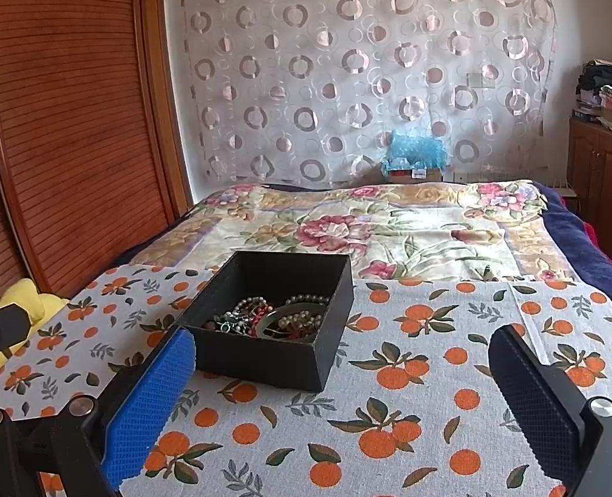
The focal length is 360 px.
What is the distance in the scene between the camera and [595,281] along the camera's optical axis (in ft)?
2.336

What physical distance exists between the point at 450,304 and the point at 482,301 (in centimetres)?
3.5

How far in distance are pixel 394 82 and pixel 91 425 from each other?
2141 millimetres

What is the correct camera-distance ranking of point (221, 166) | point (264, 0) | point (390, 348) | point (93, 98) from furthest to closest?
point (221, 166), point (264, 0), point (93, 98), point (390, 348)

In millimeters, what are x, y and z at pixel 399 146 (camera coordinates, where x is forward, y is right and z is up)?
(2028, 544, 595)

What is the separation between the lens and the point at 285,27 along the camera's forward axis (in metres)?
1.855

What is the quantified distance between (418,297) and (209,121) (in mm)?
2199

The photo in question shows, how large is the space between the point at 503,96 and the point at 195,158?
6.567ft

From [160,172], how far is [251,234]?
0.493 meters

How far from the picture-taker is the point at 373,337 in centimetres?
32.9

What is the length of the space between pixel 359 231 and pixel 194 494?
1.046 meters

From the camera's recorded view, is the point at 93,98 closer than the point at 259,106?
Yes

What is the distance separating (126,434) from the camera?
0.230ft

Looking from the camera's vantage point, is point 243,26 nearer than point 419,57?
No

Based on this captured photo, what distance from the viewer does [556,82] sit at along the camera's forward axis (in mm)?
1574

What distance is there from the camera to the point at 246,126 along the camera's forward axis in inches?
86.59

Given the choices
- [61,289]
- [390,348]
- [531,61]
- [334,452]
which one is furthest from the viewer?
[531,61]

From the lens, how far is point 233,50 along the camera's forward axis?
198.5 cm

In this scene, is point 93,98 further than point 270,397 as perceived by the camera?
Yes

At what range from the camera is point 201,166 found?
239.9cm

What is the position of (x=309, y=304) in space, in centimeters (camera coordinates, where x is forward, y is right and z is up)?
(34.9, 0.3, -5.4)

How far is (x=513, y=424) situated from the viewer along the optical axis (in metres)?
0.213

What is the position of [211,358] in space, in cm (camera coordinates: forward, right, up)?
(30.1, -8.4, -9.6)
